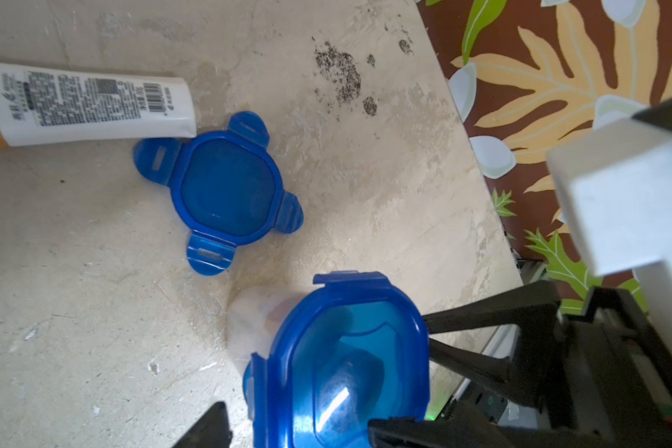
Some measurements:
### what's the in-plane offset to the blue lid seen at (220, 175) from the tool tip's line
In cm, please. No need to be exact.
left by 10 and up by 4

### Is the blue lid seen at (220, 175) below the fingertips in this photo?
no

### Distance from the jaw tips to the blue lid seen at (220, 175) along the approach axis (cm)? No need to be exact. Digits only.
17

